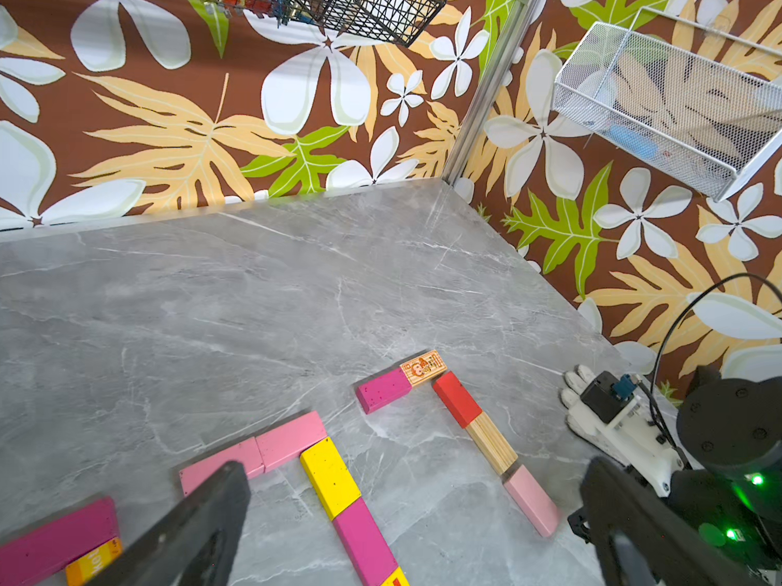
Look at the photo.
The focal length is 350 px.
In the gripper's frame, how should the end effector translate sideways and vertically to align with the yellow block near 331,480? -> Left 7.6 centimetres / down 20.8 centimetres
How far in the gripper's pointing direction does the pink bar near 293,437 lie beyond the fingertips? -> 17.3 centimetres
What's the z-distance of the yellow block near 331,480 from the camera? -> 32.1 centimetres
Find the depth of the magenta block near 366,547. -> 29.7 centimetres
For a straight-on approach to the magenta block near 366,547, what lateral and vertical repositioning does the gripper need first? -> Left 4.1 centimetres / down 23.5 centimetres
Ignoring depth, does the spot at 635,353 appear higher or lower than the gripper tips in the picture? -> Higher
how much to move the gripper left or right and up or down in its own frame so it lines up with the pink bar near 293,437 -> Left 11.5 centimetres / down 18.5 centimetres
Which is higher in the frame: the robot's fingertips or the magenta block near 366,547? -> The robot's fingertips
